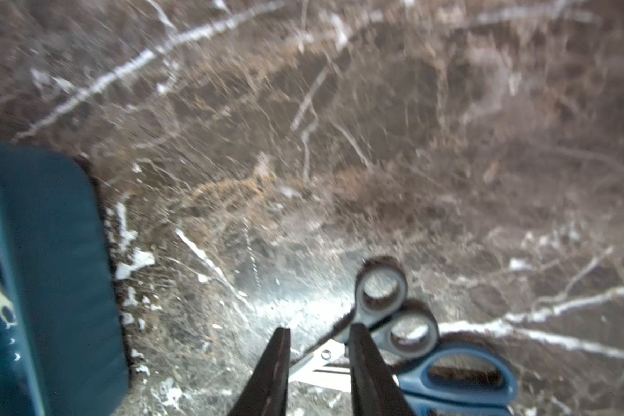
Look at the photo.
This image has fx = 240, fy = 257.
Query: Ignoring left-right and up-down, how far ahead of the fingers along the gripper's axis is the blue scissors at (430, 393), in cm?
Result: approximately 2.4 cm
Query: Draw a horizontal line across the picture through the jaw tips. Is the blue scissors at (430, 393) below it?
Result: yes
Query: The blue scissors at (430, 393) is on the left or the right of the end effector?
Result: right
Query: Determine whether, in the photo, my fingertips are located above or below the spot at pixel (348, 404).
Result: above
